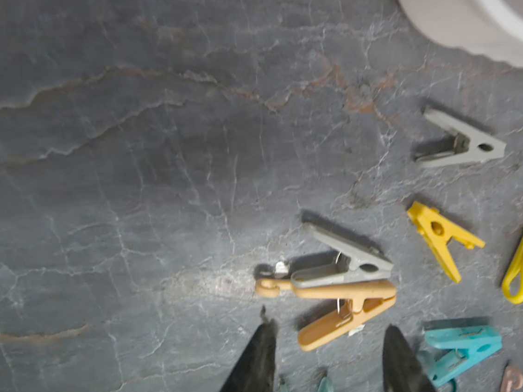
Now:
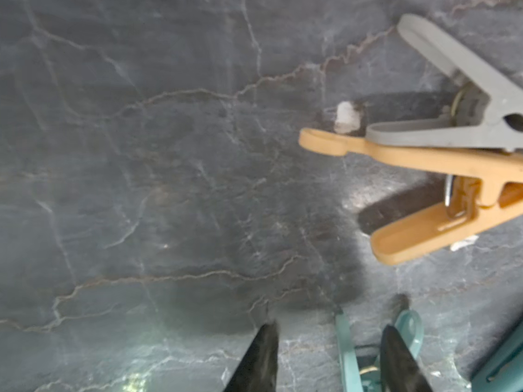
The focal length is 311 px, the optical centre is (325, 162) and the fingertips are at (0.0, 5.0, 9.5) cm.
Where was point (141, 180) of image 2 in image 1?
[168, 316]
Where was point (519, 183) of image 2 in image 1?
[372, 298]
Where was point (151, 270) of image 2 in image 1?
[168, 368]
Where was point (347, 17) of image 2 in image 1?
[278, 223]
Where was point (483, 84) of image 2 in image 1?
[346, 253]
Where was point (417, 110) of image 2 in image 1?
[319, 261]
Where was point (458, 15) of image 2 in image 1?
[335, 214]
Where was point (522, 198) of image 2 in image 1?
[377, 305]
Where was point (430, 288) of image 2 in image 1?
[338, 361]
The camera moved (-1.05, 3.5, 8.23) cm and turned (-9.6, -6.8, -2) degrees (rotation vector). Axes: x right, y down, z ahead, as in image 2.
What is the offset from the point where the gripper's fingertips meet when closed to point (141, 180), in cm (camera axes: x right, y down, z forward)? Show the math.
In image 1: (168, 316)
Lens distortion: small
With the camera's turn undone = (168, 316) rotated by (9.6, 6.8, 2) degrees = (216, 246)
Parallax in x = 216 − 141 = 75 px
Pixels from centre = 216 − 325 = -109 px
Depth = (focal length × move right − pixels from centre × move ahead) / parallax = (311 × (-1.05) − (-109) × 8.23) / 75 = (-326.55 − (-897.07)) / 75 = 570.52 / 75 = 7.6 cm
Right of the camera = (x − centre x) × depth / focal length = (141 − 325) × 7.6 / 311 = -4.5 cm
Down from the camera = (y − centre y) × depth / focal length = (180 − 162) × 7.6 / 311 = 0.4 cm
Offset = (right, down, depth) − fingertips = (-4.5, 0.4, 7.6) − (0.0, 5.0, 9.5) = (-4.5, -4.6, -1.9) cm
Between the fingers? no
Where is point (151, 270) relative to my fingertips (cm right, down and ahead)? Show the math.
In image 1: (168, 368)
Lens distortion: small
With the camera's turn undone = (168, 368) rotated by (9.6, 6.8, 2) degrees = (218, 288)
Parallax in x = 218 − 151 = 67 px
Pixels from centre = 218 − 325 = -107 px
Depth = (focal length × move right − pixels from centre × move ahead) / parallax = (311 × (-1.05) − (-107) × 8.23) / 67 = (-326.55 − (-880.61)) / 67 = 554.06 / 67 = 8.3 cm
Right of the camera ≈ -4.6 cm
Down from the camera ≈ 2.7 cm
Offset = (right, down, depth) − fingertips = (-4.6, 2.7, 8.3) − (0.0, 5.0, 9.5) = (-4.6, -2.3, -1.2) cm
Between the fingers? no
